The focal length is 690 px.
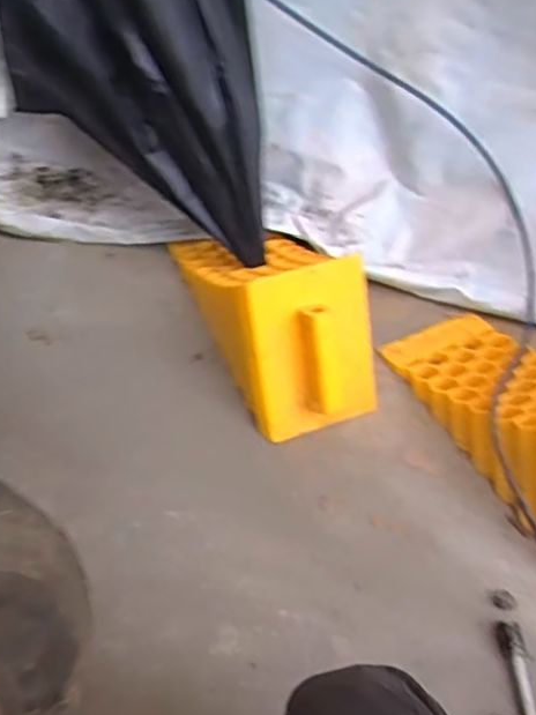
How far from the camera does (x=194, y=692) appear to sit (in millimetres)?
787

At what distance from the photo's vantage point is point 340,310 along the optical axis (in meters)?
0.95

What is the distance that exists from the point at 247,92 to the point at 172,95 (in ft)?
0.39

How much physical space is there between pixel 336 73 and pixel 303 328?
1.675ft

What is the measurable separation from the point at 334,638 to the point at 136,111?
0.77m

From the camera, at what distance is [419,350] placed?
1.14 meters

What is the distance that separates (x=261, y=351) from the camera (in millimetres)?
949

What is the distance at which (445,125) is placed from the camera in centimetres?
116.8

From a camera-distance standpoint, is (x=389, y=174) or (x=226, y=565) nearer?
(x=226, y=565)

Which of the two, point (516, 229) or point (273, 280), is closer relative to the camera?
point (273, 280)

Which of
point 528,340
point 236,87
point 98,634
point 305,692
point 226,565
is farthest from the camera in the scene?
point 528,340

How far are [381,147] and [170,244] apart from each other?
0.41 meters

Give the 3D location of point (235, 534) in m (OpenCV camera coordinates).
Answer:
(-0.044, 0.236, 0.913)

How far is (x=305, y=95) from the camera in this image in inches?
47.83

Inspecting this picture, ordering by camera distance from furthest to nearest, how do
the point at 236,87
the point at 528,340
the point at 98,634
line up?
the point at 528,340
the point at 236,87
the point at 98,634

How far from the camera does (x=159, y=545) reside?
2.915ft

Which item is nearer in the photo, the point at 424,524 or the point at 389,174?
the point at 424,524

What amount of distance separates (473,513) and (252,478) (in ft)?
1.03

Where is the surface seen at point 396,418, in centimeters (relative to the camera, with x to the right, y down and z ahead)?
(19.4, 9.3, 105.1)

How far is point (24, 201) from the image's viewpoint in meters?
1.29

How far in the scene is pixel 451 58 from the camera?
1113mm

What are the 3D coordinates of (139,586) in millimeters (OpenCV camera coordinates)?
(-162, 288, 852)

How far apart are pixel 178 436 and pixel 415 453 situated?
0.35m
